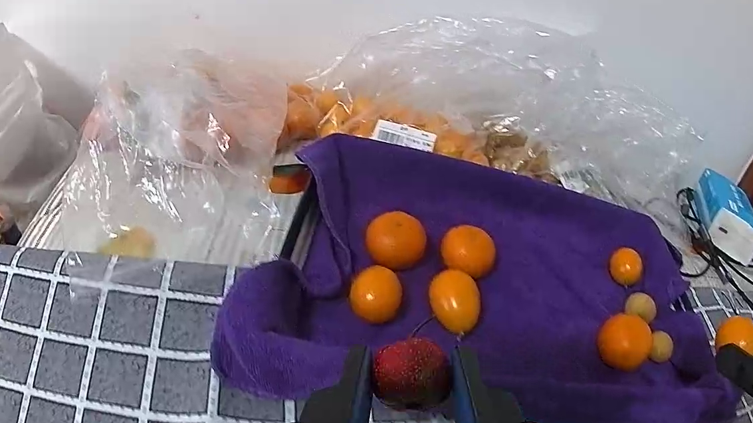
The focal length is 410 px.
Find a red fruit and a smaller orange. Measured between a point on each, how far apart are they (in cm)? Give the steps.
Red fruit: at (411, 371), depth ~ 11.0 cm
Smaller orange: at (377, 287), depth ~ 23.6 cm
Offset in the image plane ~ 2.3 cm
Depth offset = 23.6 - 11.0 = 12.6 cm
Distance = sqrt(offset in the image plane**2 + depth offset**2) = sqrt(2.3**2 + 12.6**2) = 12.8 cm
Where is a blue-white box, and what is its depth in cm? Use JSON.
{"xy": [724, 209], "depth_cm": 41.7}
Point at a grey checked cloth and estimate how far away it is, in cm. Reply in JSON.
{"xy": [93, 356], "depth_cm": 18.2}
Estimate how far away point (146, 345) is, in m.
0.20
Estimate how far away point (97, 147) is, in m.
0.23
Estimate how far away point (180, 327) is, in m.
0.21
